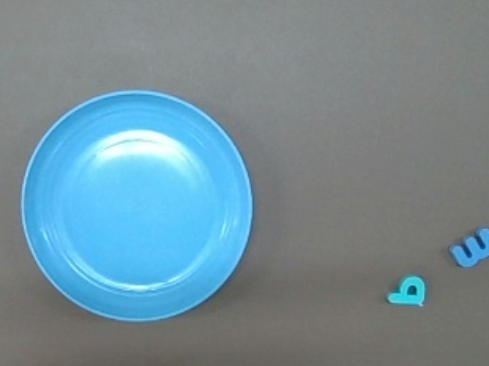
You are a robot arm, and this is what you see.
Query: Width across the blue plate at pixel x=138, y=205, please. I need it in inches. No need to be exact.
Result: I'd put it at 8 inches.
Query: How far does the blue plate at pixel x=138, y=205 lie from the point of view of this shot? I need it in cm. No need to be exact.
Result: It's roughly 54 centimetres from the lens.
